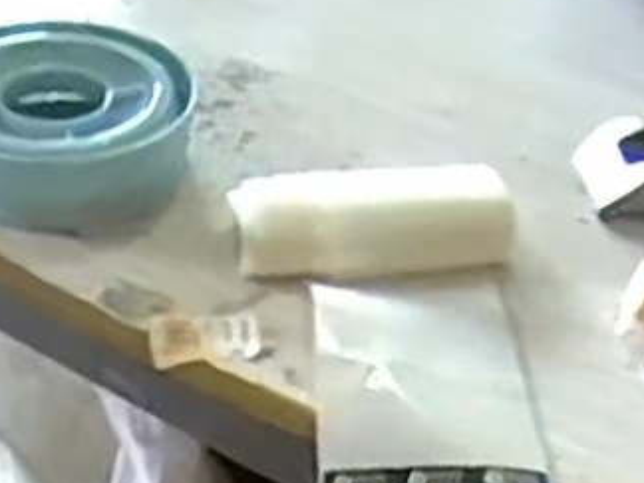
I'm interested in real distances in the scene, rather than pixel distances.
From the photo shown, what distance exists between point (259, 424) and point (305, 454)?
26mm

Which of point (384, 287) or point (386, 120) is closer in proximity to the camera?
point (384, 287)

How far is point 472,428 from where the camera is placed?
622 mm

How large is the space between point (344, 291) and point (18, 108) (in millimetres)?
215

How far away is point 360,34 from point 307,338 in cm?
29.8

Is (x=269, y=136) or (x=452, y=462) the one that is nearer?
(x=452, y=462)

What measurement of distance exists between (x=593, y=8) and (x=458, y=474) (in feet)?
1.568

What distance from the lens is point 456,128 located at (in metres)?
0.835

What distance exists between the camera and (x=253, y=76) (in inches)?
34.07

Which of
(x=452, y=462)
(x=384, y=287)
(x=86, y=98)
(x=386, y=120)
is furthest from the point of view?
(x=386, y=120)

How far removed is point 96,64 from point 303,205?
18.0 cm

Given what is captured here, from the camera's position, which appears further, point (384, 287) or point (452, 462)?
point (384, 287)

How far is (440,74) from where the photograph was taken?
875 millimetres

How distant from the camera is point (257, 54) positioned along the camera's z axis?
887 mm

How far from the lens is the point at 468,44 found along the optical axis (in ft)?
2.963

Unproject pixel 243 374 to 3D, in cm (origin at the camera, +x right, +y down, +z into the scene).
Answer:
(-3.7, 6.3, 63.9)

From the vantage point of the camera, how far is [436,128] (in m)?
0.837

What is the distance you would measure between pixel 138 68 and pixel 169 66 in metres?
0.018

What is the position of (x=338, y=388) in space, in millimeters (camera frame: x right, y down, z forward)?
(7, 67, 627)

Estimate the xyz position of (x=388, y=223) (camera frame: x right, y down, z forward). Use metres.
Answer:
(0.033, -0.009, 0.686)

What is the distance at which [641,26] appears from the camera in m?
0.960

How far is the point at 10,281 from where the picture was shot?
0.688 metres

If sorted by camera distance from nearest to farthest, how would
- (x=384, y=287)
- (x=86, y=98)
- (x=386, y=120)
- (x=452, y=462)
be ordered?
(x=452, y=462), (x=384, y=287), (x=86, y=98), (x=386, y=120)
